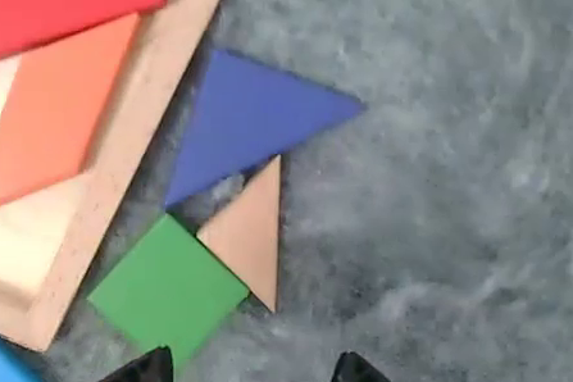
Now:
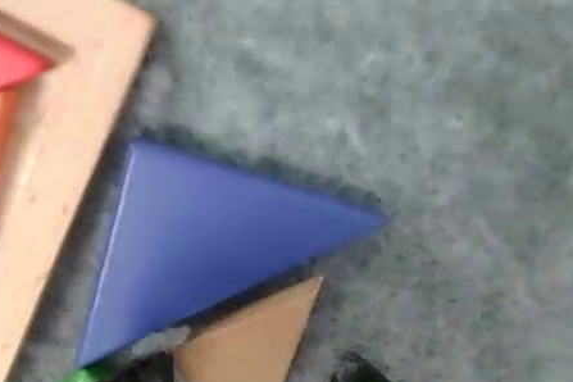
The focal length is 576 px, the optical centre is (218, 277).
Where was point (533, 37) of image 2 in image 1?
[440, 0]
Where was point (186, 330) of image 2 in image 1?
[242, 179]
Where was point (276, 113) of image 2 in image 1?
[295, 39]
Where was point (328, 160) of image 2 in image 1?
[326, 71]
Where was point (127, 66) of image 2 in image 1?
[211, 0]
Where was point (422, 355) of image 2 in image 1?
[391, 211]
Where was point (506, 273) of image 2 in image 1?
[440, 150]
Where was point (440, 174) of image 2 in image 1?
[394, 82]
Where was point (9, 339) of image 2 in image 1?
[121, 183]
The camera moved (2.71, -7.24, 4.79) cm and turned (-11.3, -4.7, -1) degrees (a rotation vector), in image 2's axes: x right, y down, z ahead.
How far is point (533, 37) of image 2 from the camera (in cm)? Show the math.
In image 1: (440, 0)
Lens distortion: small
With the camera's turn undone = (440, 0) rotated by (11.3, 4.7, 1) degrees = (537, -167)
Shift in y = -167 - 37 = -204 px
Pixels from centre = -167 - 277 = -444 px
Depth = (focal length * move down - pixels from centre * move ahead) / shift = (576 * (-7.24) - (-444) * 4.79) / (-204) = (-4170.24 - (-2126.76)) / (-204) = -2043.48 / (-204) = 10.0 cm
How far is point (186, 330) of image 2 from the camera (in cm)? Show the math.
In image 1: (242, 179)
Lens distortion: small
With the camera's turn undone = (242, 179) rotated by (11.3, 4.7, 1) degrees = (295, 56)
Shift in y = 56 - 330 = -274 px
Pixels from centre = 56 - 277 = -221 px
Depth = (focal length * move down - pixels from centre * move ahead) / shift = (576 * (-7.24) - (-221) * 4.79) / (-274) = (-4170.24 - (-1058.59)) / (-274) = -3111.65 / (-274) = 11.4 cm
